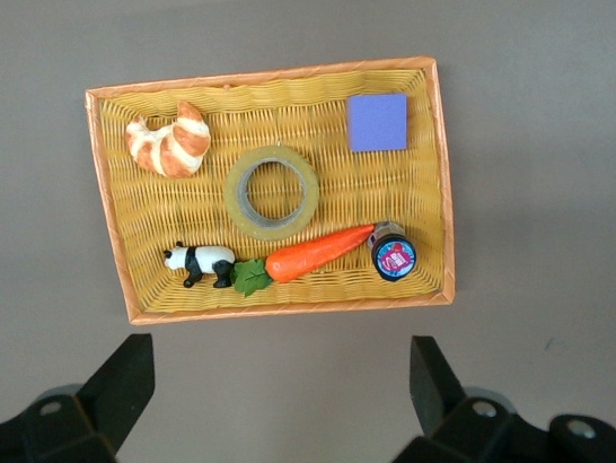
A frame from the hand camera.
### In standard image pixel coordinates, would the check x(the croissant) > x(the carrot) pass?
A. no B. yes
A

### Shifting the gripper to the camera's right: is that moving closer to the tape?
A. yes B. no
B

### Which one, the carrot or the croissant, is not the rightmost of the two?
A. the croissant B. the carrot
A

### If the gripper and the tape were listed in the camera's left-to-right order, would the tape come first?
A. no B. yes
B

